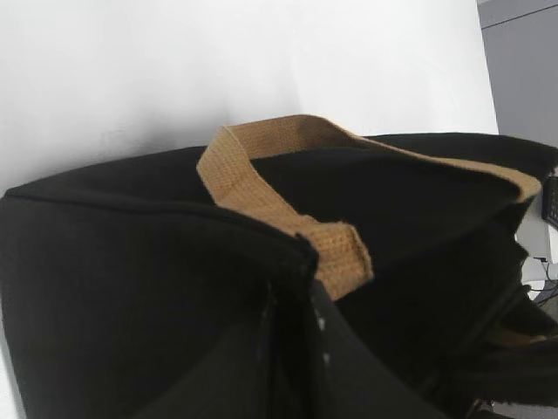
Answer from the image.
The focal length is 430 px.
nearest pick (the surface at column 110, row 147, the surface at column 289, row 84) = the surface at column 110, row 147
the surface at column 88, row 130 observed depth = 213 mm
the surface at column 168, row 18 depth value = 241 mm
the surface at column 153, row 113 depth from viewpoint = 235 mm
